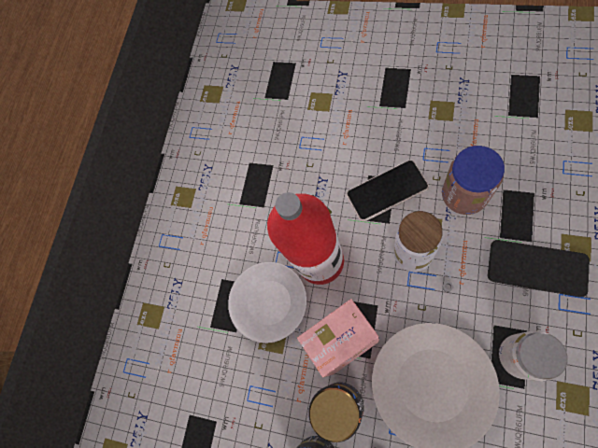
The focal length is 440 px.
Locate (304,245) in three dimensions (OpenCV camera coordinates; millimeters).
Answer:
(7, 28, 570)

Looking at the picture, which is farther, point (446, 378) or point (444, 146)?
point (444, 146)

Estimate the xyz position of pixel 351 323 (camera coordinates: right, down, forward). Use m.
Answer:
(0.074, 0.139, 0.616)

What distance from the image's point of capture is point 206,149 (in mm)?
927

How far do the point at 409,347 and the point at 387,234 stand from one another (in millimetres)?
201

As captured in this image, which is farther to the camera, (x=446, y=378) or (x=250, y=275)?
(x=250, y=275)

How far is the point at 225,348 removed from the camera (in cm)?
79.6

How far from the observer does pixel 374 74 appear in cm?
91.2

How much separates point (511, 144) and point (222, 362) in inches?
26.08

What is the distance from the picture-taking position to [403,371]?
2.398 feet

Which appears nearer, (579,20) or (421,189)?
(421,189)

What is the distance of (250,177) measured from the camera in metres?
0.889

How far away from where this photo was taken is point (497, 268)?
0.749m

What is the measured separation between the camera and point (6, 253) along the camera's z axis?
1.748m

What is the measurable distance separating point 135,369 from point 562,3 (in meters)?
1.892

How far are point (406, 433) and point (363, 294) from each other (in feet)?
0.753

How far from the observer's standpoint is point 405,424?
0.699 metres

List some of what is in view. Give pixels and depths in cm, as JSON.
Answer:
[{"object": "phone", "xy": [387, 190], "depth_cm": 82.4}, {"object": "plate", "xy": [267, 302], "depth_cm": 80.4}, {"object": "jar", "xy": [473, 179], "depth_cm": 68.8}]
